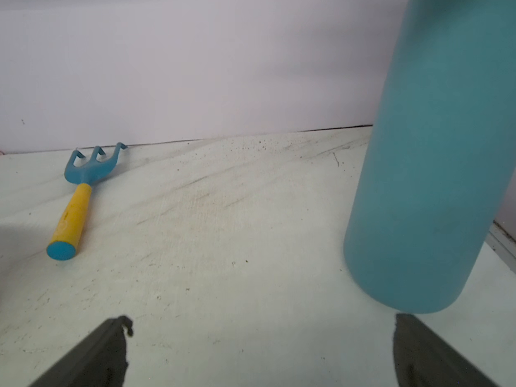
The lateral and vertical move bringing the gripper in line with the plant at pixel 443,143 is 10.4 cm right and 3.1 cm up.
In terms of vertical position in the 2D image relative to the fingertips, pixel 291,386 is further down.
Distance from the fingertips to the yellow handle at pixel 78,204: 30.9 cm.
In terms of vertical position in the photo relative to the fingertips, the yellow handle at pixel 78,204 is further up.
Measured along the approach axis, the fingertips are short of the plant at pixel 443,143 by 8.5 cm.
